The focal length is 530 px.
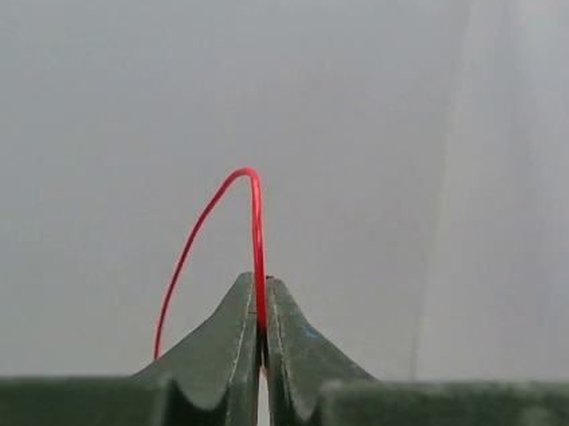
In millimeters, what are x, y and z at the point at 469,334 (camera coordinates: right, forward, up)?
(323, 923, -213)

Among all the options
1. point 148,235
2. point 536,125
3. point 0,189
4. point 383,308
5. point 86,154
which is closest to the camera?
point 0,189

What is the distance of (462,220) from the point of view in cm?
89.6

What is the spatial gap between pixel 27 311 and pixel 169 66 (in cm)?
36.0

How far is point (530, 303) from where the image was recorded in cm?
80.4

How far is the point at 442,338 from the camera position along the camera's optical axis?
98.2 cm

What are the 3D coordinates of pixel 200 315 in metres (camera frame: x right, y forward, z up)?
(-0.125, 0.781, -0.154)

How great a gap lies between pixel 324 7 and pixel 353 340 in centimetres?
57.0

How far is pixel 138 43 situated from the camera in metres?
0.636

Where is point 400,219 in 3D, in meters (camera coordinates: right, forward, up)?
(0.201, 0.919, -0.011)

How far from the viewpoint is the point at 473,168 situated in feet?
2.828

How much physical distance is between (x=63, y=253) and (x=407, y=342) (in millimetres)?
676

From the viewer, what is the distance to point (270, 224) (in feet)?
2.611

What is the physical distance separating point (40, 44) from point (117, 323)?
1.217 ft

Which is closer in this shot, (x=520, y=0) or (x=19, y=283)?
(x=19, y=283)

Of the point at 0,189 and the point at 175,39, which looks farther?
the point at 175,39

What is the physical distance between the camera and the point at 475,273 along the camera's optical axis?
89.0 cm

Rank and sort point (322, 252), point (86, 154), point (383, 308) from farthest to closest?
point (383, 308) > point (322, 252) > point (86, 154)

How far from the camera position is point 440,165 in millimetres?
919

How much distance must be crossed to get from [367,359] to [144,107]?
626 millimetres

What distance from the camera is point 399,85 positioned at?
0.831 meters

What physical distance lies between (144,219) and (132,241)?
35 millimetres

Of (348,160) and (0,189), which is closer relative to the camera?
(0,189)
